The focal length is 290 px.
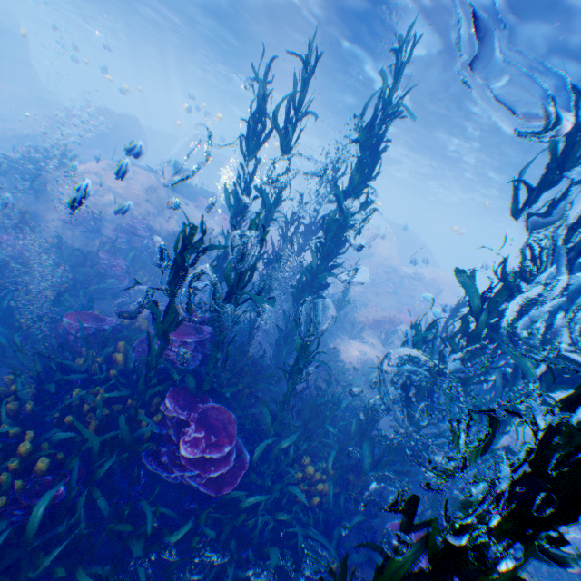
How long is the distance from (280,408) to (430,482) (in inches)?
190

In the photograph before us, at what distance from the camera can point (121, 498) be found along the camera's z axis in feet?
13.7

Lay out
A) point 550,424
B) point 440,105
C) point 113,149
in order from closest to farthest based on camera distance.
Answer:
point 550,424 → point 440,105 → point 113,149

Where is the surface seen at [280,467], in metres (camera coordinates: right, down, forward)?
(-0.22, 3.79, 6.23)

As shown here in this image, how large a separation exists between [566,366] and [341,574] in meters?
4.18

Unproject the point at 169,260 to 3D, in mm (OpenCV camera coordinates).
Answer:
(-5251, -1278, 12586)

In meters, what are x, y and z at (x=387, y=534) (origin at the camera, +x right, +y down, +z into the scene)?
(1.91, 4.81, 5.73)

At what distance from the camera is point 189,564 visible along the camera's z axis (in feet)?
13.3

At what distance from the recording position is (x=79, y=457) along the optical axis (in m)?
4.18

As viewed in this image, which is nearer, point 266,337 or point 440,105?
point 266,337

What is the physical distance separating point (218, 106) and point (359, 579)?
5600cm

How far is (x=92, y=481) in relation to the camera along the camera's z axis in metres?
3.99

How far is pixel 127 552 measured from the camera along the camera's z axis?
395cm

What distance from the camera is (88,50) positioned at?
150 feet

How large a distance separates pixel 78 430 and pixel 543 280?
7.79m

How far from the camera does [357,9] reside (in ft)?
37.4

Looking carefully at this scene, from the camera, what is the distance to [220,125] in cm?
7425

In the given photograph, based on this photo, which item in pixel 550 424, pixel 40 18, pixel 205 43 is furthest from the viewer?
pixel 40 18

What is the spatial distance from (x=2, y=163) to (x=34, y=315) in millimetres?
9088

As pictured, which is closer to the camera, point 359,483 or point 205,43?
point 359,483

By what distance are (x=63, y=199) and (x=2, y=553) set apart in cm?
1243

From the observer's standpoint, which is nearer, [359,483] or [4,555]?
[4,555]

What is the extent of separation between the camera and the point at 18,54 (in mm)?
28469
